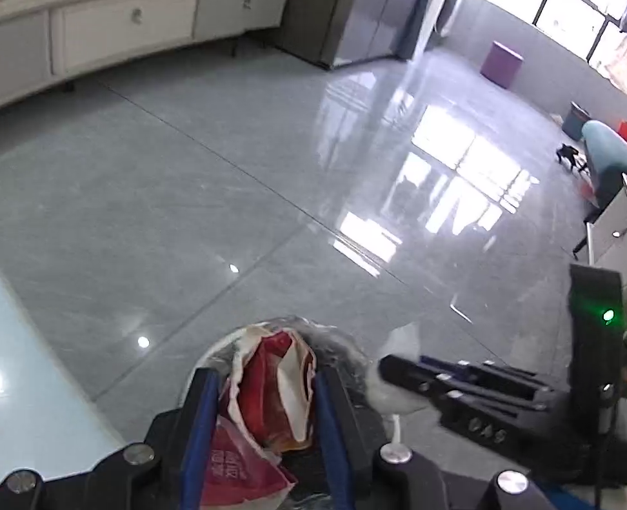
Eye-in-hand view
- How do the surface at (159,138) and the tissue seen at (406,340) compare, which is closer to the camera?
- the tissue seen at (406,340)
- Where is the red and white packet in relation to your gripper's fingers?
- The red and white packet is between your gripper's two fingers.
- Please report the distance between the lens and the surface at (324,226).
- approximately 1038 mm
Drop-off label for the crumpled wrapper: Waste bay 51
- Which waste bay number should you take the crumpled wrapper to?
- Waste bay 51
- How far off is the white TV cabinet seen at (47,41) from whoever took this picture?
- approximately 851 mm
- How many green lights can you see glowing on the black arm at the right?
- There is one green light glowing.
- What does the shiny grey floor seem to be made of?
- Glossy tile
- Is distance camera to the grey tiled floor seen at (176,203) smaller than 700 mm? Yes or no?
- no
